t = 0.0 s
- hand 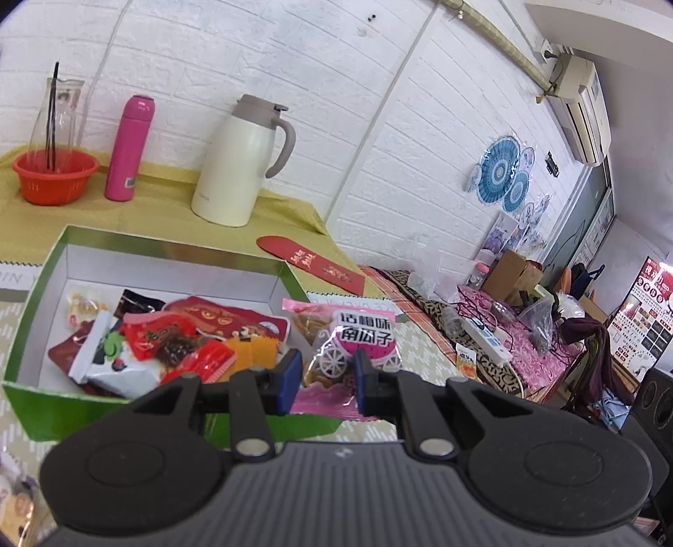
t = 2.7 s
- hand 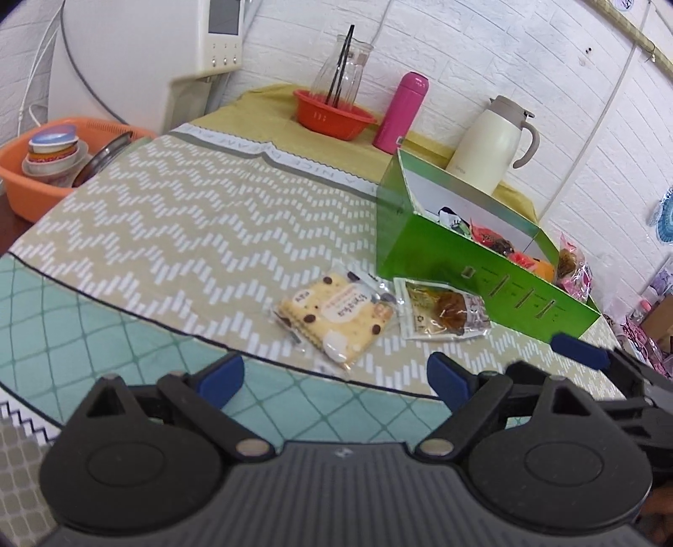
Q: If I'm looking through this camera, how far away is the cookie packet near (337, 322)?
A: 20.1 centimetres
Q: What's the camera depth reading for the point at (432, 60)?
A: 59.4 centimetres
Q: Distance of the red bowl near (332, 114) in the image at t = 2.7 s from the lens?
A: 53.3 centimetres
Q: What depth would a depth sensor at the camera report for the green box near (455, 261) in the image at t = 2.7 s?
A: 26.0 centimetres
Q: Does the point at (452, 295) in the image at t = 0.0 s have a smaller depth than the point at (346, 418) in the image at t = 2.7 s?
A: no
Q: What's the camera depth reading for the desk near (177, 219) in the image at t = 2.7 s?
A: 23.0 centimetres
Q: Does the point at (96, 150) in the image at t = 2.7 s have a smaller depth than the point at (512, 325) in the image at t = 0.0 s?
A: yes
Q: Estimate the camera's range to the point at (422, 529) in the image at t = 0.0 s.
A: 3.7 centimetres
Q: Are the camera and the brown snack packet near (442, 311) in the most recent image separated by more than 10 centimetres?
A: yes
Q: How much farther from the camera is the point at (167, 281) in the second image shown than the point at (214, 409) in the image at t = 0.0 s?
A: 9.4 centimetres
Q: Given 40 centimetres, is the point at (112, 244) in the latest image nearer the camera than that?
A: yes
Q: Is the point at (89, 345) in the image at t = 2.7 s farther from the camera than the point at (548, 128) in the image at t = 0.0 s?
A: no
